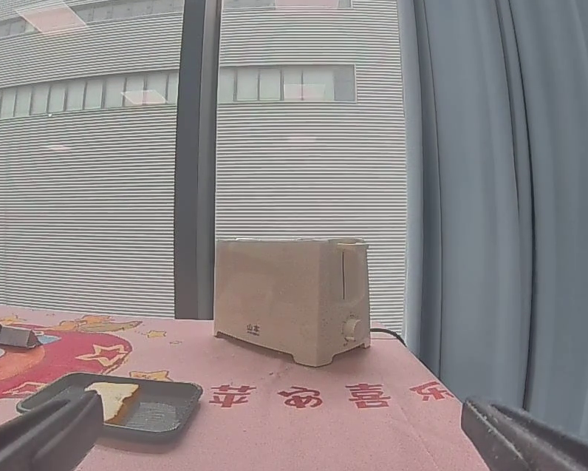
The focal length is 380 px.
line length the spot at (328,192) to the toaster at (292,299) = 0.603 m
